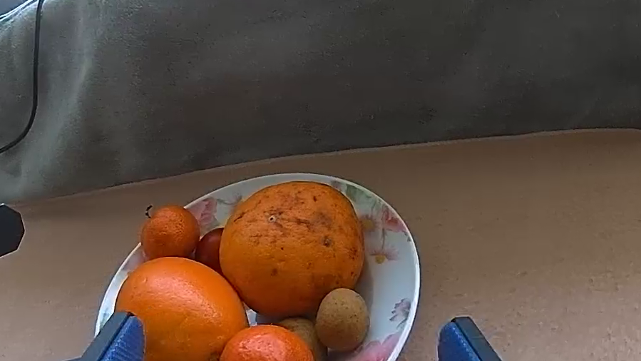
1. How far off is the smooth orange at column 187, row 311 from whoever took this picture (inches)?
The camera is 7.0 inches from the smooth orange at column 187, row 311.
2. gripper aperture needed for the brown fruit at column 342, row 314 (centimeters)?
My estimate is 2.3 centimeters.
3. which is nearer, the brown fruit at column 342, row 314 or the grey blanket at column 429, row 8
The brown fruit is in front.
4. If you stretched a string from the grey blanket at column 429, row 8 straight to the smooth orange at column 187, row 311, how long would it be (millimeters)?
Just about 207 millimeters.
